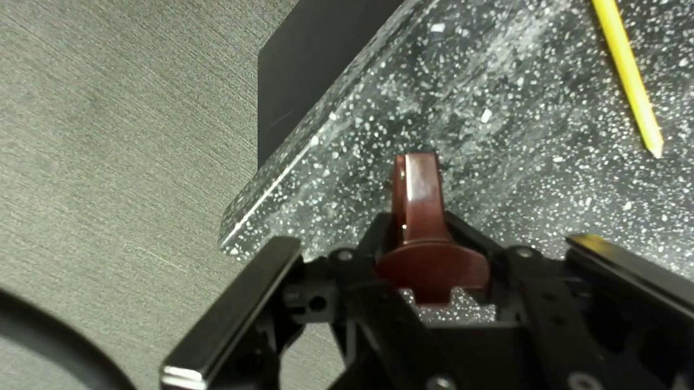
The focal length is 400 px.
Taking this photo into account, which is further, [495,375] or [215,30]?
[215,30]

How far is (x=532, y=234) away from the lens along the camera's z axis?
0.223 meters

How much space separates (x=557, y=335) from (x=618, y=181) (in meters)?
0.173

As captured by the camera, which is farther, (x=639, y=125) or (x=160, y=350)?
(x=160, y=350)

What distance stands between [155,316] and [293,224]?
122.1cm

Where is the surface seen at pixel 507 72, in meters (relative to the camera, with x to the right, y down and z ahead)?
(0.071, -0.055, 0.178)

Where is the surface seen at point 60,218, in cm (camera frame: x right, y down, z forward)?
(-75.1, 5.9, 104.3)

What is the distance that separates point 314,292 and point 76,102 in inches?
41.87

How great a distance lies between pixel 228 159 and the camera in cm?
106.2

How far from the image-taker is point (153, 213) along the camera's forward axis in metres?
1.084

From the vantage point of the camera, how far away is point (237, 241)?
0.193 metres

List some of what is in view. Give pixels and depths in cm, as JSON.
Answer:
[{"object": "yellow pencil", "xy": [630, 81], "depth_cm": 18.5}, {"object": "speckled countertop", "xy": [515, 190], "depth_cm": 20.8}]

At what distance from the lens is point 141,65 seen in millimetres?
929

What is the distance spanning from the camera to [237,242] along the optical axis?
193 millimetres

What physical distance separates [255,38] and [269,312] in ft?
3.154

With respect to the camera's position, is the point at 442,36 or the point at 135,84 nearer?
the point at 442,36

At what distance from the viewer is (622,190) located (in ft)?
0.720

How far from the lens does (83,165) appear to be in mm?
998
